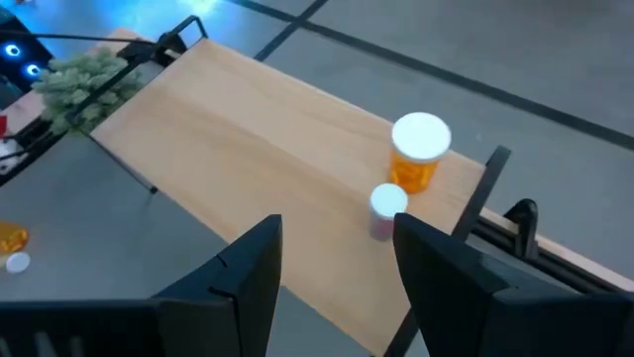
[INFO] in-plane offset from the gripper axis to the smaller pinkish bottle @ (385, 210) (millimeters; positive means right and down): +40, +46
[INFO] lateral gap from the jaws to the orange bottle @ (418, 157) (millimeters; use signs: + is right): +67
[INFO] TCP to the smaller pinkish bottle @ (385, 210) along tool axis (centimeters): 10.9
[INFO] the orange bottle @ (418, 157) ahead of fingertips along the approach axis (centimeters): 13.6
